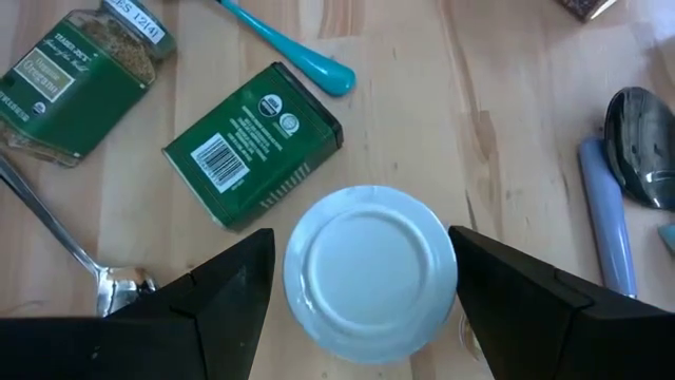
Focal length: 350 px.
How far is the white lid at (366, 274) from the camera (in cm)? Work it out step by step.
Physical span ≈ 4.5 cm
Edge pixels: (283, 274), (458, 274)
Span in the image = 458 − 283 = 175 px
Distance = focal length × physical span ÷ span in the image = 350 × 4.5 ÷ 175 = 9.0 cm
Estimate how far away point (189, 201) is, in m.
0.207
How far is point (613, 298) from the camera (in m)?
0.065
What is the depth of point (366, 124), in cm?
21.1
